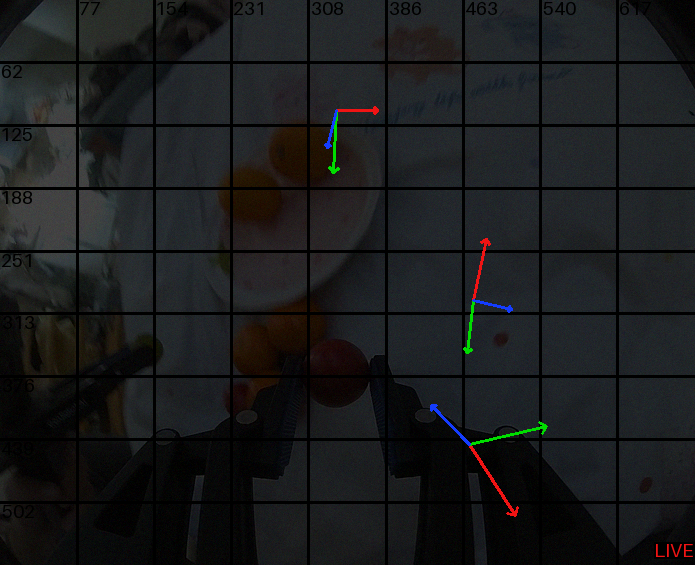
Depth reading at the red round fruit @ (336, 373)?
0.115 meters.

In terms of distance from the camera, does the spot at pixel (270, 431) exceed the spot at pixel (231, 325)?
No.

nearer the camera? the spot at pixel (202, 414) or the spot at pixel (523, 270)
The spot at pixel (523, 270).

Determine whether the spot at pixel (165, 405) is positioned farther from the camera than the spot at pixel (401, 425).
Yes.

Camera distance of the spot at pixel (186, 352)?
0.253 meters.

